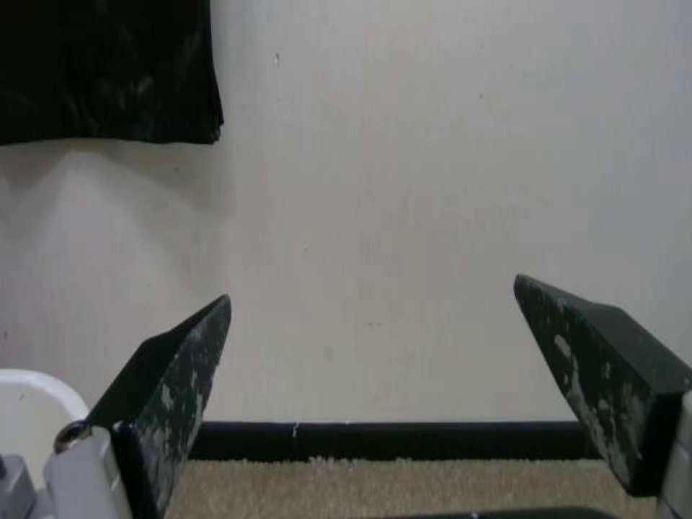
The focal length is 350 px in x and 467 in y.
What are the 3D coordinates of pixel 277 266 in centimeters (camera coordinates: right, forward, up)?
(-9.1, 46.4, -0.6)

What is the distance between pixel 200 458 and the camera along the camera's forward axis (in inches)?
21.69

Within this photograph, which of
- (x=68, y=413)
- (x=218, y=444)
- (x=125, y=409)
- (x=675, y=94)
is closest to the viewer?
(x=125, y=409)

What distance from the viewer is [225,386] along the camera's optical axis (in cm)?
52.8

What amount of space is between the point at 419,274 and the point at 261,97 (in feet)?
0.834

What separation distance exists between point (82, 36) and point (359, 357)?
1.384 feet

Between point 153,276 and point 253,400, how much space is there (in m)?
0.197

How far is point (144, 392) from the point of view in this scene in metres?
0.077

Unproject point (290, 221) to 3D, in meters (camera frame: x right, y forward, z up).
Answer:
(-0.070, 0.443, 0.037)

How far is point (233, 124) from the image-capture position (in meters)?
0.405

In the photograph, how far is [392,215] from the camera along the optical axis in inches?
17.29

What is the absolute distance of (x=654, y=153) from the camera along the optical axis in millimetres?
413

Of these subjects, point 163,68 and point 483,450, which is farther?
point 483,450

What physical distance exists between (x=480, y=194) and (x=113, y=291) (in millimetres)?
497

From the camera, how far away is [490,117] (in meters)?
0.401

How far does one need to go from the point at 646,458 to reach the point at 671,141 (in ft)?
1.582

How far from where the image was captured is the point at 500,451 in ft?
1.825

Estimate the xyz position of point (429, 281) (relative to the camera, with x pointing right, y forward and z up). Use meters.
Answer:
(0.111, 0.467, -0.021)

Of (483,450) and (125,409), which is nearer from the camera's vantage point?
(125,409)

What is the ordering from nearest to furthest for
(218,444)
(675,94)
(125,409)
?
(125,409) → (675,94) → (218,444)

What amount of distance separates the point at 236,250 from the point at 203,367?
0.375 metres

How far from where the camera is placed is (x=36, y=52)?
14.00 inches

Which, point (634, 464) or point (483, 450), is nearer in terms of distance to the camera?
point (634, 464)
